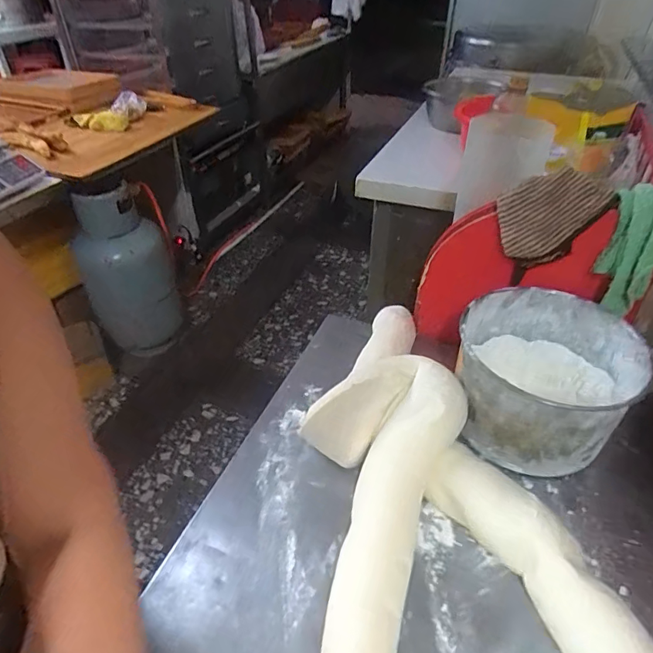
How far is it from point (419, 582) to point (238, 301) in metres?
2.011

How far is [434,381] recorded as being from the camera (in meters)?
0.579

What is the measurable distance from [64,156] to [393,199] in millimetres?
1120

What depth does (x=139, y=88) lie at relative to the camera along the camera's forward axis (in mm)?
2199

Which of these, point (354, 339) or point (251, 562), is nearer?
point (251, 562)

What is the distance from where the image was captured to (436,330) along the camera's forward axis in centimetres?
76.5

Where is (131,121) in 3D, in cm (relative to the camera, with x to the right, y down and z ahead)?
(-77.4, -81.6, 185.7)

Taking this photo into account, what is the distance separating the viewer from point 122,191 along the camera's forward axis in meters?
1.567

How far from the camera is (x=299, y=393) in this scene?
69.4cm

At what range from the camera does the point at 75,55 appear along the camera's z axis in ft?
7.372

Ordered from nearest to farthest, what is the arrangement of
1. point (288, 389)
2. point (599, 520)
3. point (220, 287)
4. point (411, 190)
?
point (599, 520), point (288, 389), point (411, 190), point (220, 287)

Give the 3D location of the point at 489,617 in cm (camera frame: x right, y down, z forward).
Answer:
(16.3, 29.0, 46.6)

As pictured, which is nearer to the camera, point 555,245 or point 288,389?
point 555,245

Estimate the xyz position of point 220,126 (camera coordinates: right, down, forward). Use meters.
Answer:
(-0.559, -1.049, 2.456)

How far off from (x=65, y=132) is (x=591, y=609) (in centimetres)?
211.5

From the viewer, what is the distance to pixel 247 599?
47.8 centimetres

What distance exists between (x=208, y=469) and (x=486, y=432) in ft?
3.802

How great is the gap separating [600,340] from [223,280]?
6.683 feet

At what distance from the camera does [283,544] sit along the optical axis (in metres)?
0.521

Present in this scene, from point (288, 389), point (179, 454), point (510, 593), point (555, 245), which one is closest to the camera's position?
point (510, 593)

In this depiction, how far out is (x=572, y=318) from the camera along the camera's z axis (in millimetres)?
649

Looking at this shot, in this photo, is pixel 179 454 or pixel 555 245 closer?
pixel 555 245

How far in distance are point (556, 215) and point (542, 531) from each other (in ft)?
1.214
